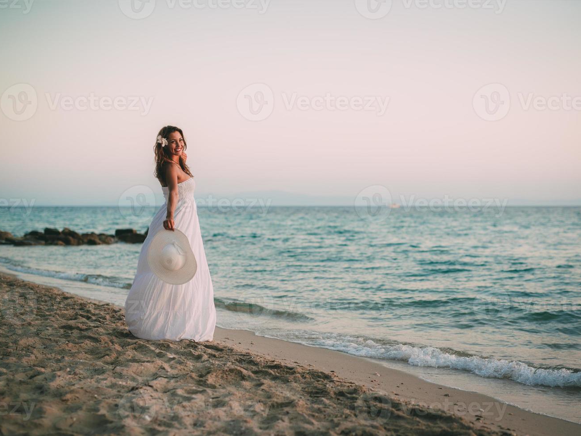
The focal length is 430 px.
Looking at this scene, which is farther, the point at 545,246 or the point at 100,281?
the point at 545,246

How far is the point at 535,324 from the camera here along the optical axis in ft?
28.2

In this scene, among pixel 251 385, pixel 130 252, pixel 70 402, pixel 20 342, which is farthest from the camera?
pixel 130 252

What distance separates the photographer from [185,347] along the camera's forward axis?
17.5ft

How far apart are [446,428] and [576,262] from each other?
56.4 feet

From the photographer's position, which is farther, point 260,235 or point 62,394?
point 260,235

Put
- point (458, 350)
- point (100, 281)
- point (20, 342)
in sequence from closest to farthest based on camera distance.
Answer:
point (20, 342) < point (458, 350) < point (100, 281)

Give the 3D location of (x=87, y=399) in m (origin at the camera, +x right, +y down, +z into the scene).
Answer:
(-1.76, 1.57, 3.70)

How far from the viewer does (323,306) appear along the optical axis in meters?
9.93

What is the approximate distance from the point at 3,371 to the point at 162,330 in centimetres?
179

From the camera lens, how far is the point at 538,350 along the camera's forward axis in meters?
6.95

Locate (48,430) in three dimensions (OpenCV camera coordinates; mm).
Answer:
(-1803, 1580, 3175)

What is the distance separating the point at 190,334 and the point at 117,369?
4.35 feet

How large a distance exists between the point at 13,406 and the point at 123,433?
1.06 metres

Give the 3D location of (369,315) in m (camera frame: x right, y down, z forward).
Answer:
(1.69, 2.08, 9.20)

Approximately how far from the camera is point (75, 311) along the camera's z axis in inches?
288

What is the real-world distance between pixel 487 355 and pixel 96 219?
7023 centimetres

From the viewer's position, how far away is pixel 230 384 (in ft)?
14.2

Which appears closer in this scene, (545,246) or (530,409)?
(530,409)

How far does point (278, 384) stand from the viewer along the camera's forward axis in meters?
4.44

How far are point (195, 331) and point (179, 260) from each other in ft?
3.42

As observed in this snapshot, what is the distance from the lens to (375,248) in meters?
23.4

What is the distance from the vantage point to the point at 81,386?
12.9 feet
